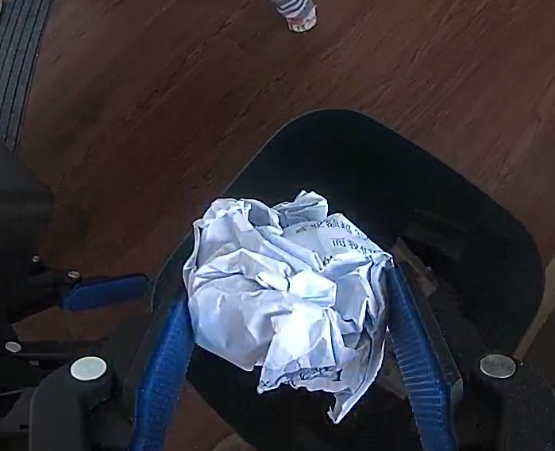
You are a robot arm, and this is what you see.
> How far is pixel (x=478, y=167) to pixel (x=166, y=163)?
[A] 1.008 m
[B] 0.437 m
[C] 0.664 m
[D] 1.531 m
B
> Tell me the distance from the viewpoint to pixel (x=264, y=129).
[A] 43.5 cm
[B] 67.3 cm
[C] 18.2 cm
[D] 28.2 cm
B
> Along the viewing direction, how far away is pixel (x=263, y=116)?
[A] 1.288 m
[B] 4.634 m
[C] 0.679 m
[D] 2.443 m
C
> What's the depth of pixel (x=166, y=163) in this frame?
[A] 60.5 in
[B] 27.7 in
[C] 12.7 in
B
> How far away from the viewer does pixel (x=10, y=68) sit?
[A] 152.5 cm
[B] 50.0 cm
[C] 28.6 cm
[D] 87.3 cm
D
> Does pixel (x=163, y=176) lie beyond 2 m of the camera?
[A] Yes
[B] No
B
